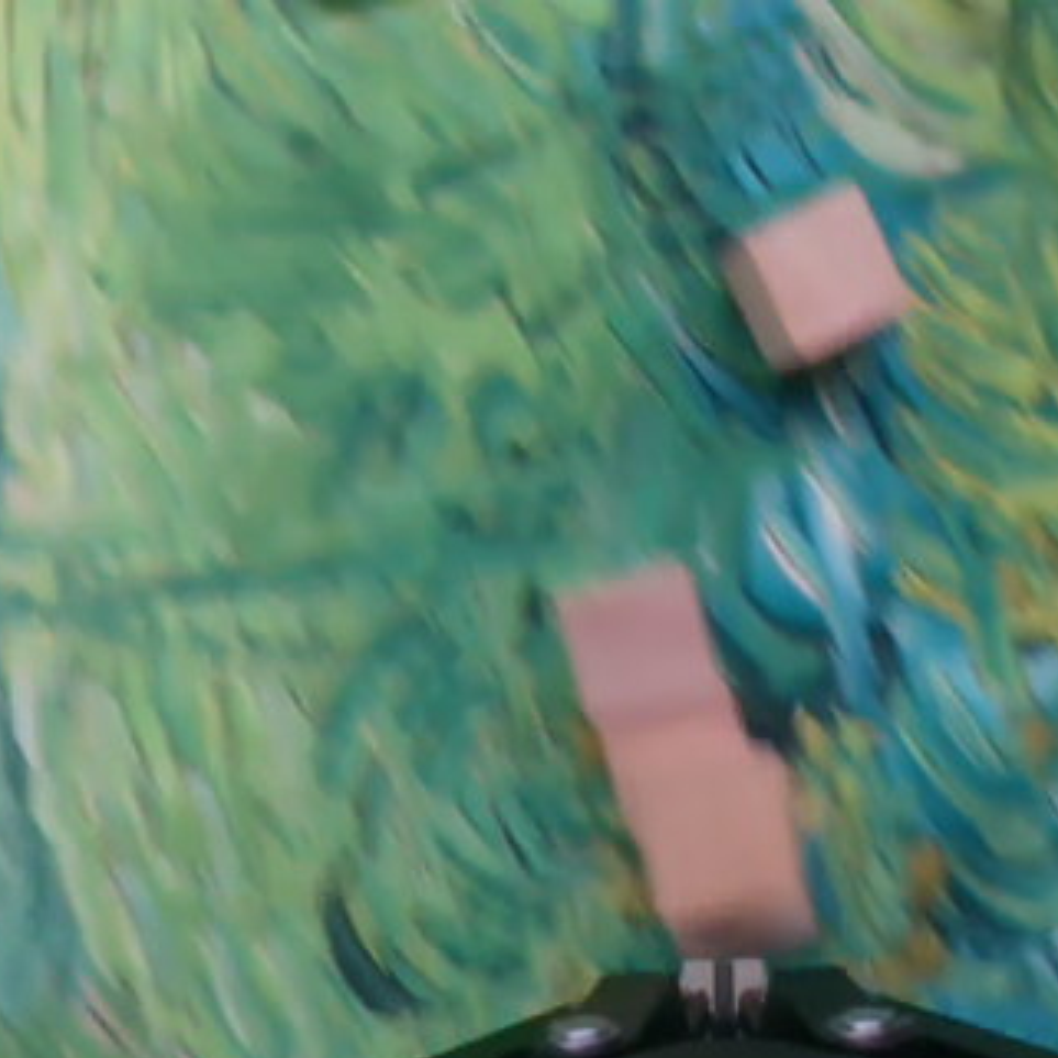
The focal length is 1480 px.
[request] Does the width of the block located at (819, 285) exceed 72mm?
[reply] No
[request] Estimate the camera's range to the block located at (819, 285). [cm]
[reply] Roughly 33.0cm.
